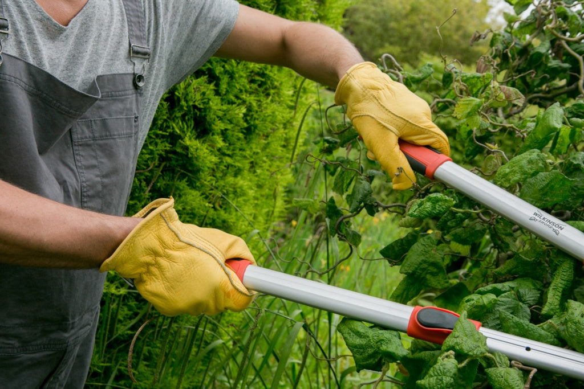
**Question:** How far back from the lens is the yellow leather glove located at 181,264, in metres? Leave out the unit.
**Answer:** 1.040

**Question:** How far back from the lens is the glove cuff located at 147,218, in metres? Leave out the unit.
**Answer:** 1.010

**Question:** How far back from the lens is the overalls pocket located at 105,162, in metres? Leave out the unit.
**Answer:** 1.182

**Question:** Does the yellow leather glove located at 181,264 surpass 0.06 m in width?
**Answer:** Yes.

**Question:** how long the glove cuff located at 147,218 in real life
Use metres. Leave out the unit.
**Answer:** 0.126

